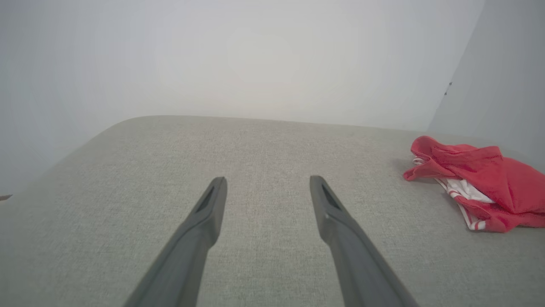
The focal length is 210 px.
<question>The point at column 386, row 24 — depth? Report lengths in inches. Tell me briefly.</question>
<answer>About 23.1 inches from the camera.</answer>
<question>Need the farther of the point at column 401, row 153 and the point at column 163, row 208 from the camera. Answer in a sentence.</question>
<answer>The point at column 401, row 153 is further away.</answer>
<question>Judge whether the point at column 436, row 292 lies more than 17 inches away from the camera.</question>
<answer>nope</answer>
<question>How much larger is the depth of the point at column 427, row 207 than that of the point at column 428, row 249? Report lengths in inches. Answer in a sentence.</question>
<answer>It's 2.0 inches deeper.</answer>
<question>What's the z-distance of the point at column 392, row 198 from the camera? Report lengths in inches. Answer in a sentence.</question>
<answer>It's 11.8 inches away.</answer>
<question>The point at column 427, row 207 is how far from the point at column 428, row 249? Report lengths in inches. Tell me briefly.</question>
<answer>Around 2.9 inches.</answer>
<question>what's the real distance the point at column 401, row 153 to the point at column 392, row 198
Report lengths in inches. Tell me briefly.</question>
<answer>About 6.0 inches, straight-line.</answer>
